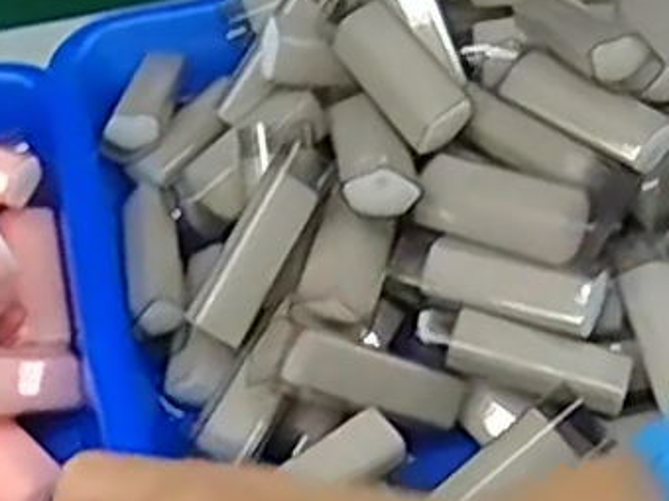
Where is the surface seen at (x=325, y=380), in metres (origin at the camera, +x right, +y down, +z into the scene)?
(-0.002, 0.035, 0.334)

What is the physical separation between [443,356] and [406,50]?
96mm

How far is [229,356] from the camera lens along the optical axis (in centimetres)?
35.5

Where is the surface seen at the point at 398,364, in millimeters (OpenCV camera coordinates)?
(18, 31, 340)

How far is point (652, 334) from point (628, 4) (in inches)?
4.60

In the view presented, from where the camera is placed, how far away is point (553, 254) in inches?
13.42

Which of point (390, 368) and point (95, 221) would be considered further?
point (95, 221)

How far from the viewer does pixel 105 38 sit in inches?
16.88

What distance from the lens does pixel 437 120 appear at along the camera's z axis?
0.365 m

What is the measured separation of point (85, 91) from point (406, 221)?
0.126 meters

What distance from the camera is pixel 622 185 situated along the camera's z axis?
1.129 feet

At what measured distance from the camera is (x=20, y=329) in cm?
36.3

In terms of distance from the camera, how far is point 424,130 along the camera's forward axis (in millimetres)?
364

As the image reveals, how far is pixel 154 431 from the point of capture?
345mm

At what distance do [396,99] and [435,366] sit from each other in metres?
0.083

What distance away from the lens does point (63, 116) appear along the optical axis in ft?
1.338

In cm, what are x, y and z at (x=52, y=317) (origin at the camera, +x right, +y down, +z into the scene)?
(-8.3, 2.0, 36.7)

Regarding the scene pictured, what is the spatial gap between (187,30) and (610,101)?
0.162 metres

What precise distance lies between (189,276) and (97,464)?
0.108 metres
